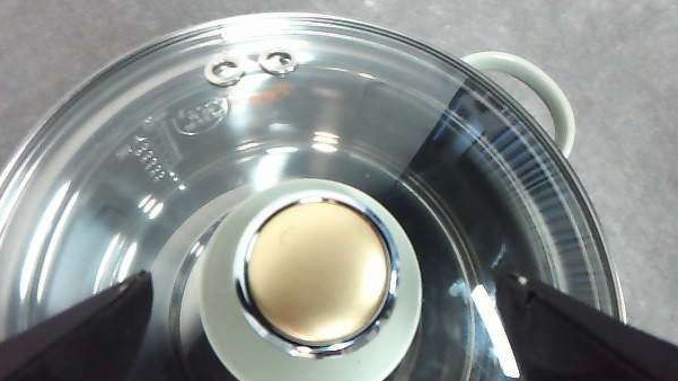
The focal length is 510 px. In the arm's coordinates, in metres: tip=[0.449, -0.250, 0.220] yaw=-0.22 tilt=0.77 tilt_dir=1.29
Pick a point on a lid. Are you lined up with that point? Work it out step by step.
Lid: pixel (323, 188)
Where the gripper would land, going straight down: (324, 287)
Offset right in the picture ≈ 0.000 m
Offset up in the picture ≈ 0.030 m
Picture right, in the arm's axes = (cos(yaw), sin(yaw)) = (cos(-0.22), sin(-0.22)) = (0.976, -0.218)
Picture up, in the arm's axes = (-sin(yaw), cos(yaw)) = (0.218, 0.976)
Move = offset right * picture right + offset up * picture up = 0.000 * (0.976, -0.218) + 0.030 * (0.218, 0.976) = (0.007, 0.029) m
Goal = tip + move = (0.449, -0.250) + (0.007, 0.029) = (0.456, -0.221) m
Distance to move = sqrt(0.007^2 + 0.029^2) = 0.030 m
Lined up (within 0.02 m)? 0.030 >= 0.02, so no
